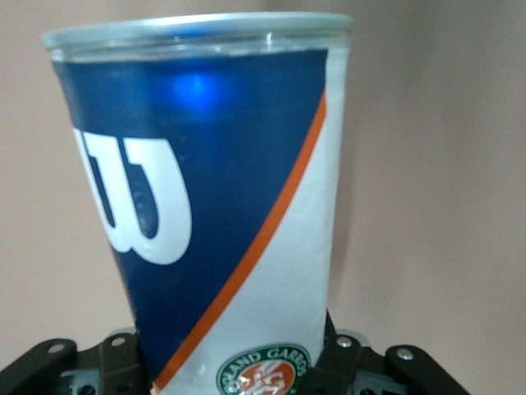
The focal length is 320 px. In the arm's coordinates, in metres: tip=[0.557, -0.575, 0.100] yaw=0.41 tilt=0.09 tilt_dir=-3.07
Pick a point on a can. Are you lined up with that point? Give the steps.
Can: pixel (207, 115)
Spot straight below the gripper: (264, 267)
Gap right in the picture ~ 0.011 m, ignoring height (the point only appears left of the landing spot because of the viewpoint)
Gap up in the picture ~ 0.083 m
Picture right, in the arm's axes = (cos(yaw), sin(yaw)) = (cos(0.41), sin(0.41)) = (0.917, 0.399)
Picture up, in the arm's axes = (-sin(yaw), cos(yaw)) = (-0.399, 0.917)
Move = gap right * picture right + gap up * picture up = 0.011 * (0.917, 0.399) + 0.083 * (-0.399, 0.917) = (-0.023, 0.081) m
Goal = tip + move = (0.557, -0.575) + (-0.023, 0.081) = (0.534, -0.494) m
Length of the move = sqrt((-0.023)**2 + 0.081**2) = 0.084 m
Lined up (within 0.02 m)? 0.084 >= 0.02, so no
